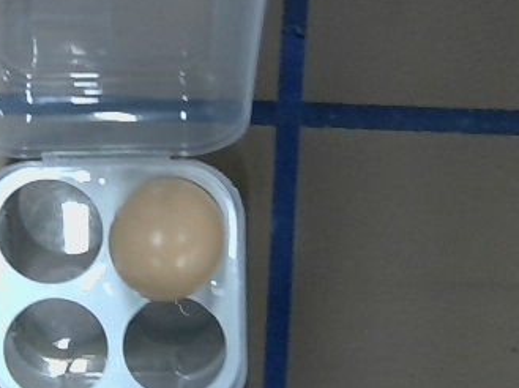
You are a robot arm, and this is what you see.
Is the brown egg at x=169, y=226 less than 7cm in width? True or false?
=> true
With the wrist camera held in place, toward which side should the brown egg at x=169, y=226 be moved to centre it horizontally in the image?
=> right
